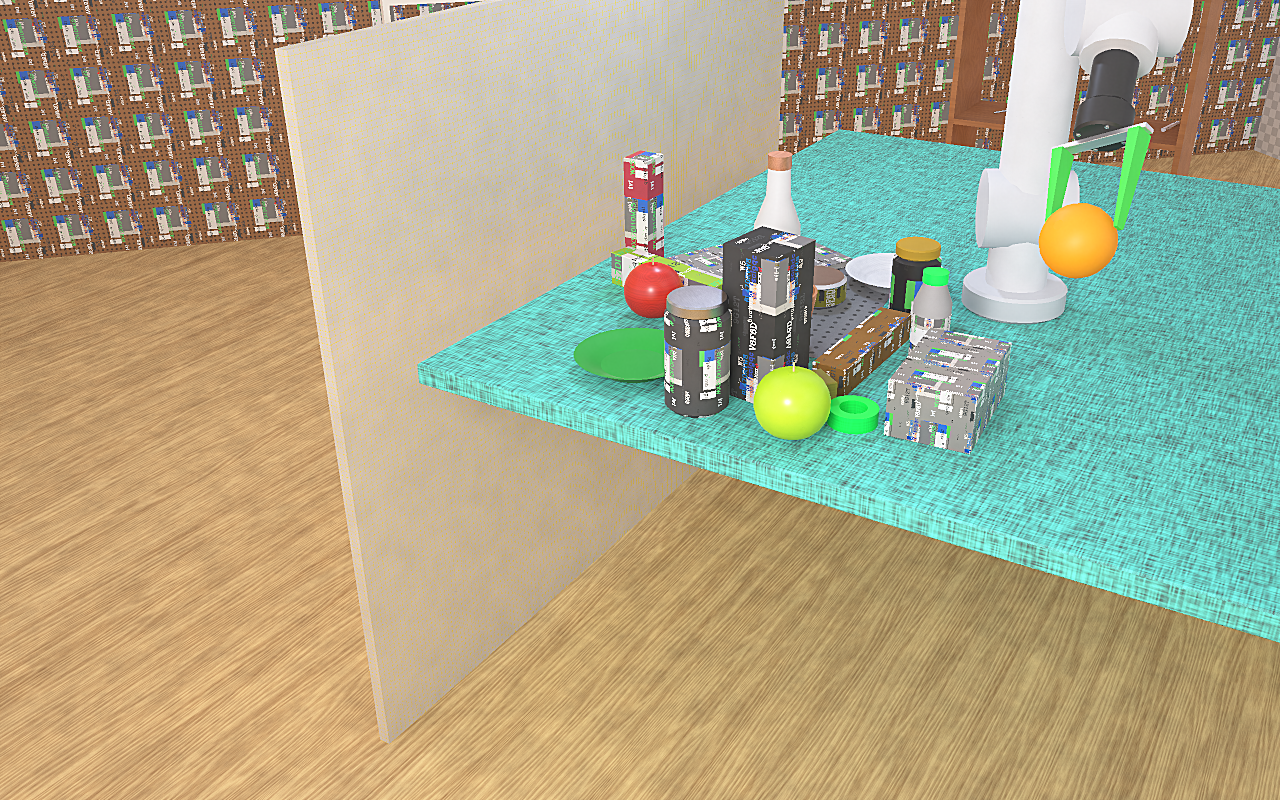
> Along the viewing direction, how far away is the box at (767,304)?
I'd estimate 1.31 m.
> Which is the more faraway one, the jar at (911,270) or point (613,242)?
Point (613,242) lies farther out.
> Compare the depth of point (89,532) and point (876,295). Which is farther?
That's point (89,532).
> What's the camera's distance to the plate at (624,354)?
Approximately 1.49 m.
